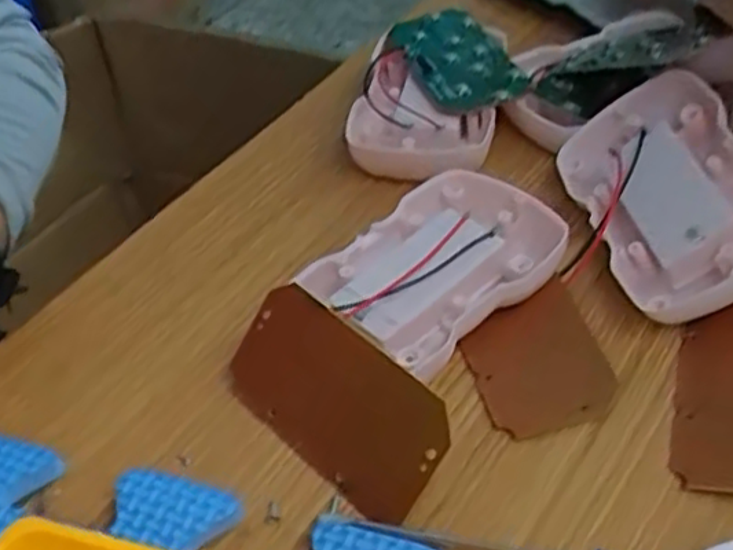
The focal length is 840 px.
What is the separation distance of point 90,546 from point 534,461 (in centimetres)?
11.8

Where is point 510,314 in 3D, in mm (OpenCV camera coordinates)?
(45, 12, 260)

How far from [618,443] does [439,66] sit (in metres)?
0.18

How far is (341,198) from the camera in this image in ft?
1.05

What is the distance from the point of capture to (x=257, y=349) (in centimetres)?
25.0

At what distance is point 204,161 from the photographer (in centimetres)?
100.5

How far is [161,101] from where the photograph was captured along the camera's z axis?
1001 mm

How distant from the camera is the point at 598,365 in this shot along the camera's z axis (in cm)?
24.2

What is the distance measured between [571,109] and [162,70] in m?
0.76

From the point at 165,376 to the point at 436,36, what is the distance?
0.18m

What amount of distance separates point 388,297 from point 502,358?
0.126 ft

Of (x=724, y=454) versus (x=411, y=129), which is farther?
(x=411, y=129)

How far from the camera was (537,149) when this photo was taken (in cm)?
32.4

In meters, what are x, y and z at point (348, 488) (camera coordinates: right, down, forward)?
(-0.005, 0.058, 0.225)

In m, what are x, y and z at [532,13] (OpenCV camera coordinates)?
(0.074, -0.117, 0.375)

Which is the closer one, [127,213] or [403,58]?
[403,58]

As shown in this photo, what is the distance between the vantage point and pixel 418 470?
21.4 cm

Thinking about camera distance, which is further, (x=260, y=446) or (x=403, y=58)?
(x=403, y=58)

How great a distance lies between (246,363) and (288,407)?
2.0 cm

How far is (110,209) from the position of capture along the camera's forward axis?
110.1 cm

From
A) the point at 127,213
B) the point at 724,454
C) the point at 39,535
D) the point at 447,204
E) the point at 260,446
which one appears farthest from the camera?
the point at 127,213

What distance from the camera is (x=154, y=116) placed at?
1017 mm

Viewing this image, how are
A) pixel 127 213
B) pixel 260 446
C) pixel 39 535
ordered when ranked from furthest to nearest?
pixel 127 213 > pixel 260 446 > pixel 39 535
